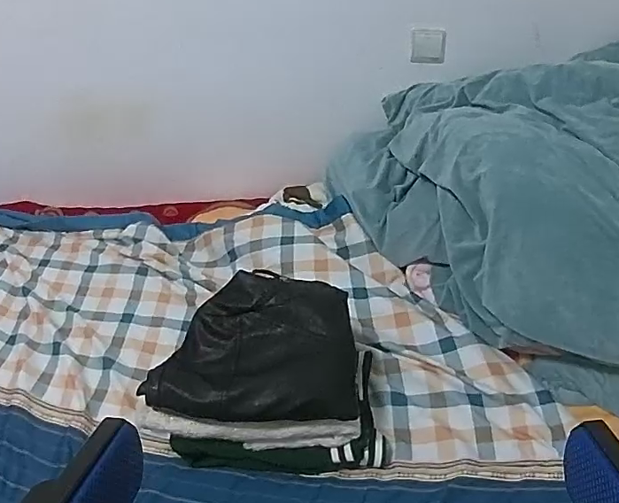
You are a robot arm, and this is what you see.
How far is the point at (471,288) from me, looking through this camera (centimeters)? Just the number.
92.6
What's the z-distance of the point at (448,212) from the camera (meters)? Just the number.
0.958
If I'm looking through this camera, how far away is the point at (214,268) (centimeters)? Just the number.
115.0
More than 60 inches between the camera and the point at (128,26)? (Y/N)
N
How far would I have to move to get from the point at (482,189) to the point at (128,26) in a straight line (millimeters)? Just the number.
860
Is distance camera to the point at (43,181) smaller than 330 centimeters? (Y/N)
Y
